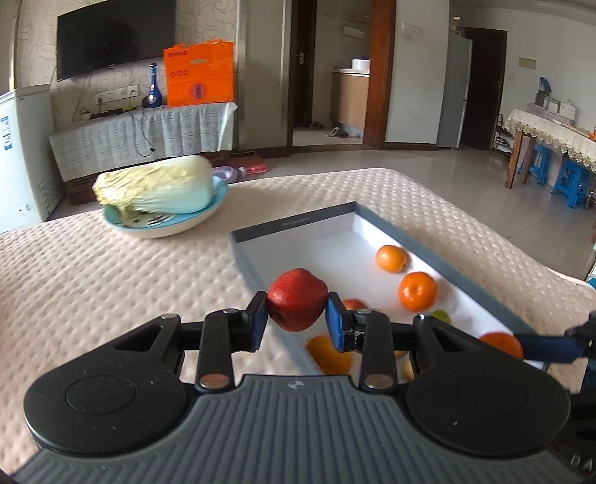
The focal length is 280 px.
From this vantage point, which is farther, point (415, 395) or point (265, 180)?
point (265, 180)

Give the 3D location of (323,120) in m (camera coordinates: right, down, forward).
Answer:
(0.353, -1.505, 3.491)

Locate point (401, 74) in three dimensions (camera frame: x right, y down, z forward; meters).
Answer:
(1.018, -1.552, 2.258)

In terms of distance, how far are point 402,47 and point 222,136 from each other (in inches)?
76.80

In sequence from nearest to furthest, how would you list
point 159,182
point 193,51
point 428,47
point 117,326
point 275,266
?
point 117,326 < point 275,266 < point 159,182 < point 193,51 < point 428,47

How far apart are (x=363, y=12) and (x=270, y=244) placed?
4.01m

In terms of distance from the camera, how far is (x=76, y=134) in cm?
120.6

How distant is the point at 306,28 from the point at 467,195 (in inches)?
106.40

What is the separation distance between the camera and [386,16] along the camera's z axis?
1.89 meters

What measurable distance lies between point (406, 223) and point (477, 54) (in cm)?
422.5

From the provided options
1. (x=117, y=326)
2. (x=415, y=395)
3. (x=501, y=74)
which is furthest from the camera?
(x=501, y=74)

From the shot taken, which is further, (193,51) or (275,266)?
(193,51)

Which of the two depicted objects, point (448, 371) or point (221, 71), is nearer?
point (448, 371)

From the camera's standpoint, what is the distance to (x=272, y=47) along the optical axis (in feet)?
5.74

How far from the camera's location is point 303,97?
3234 millimetres

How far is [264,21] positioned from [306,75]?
1576mm

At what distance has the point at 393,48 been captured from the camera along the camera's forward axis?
2076 millimetres

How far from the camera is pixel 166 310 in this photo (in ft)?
0.81

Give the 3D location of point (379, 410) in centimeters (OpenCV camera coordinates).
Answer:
(1.8, 3.8, 5.0)

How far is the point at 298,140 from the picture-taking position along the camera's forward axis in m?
2.74

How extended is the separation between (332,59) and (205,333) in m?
3.81

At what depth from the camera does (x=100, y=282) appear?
267 millimetres

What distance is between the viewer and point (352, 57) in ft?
10.29
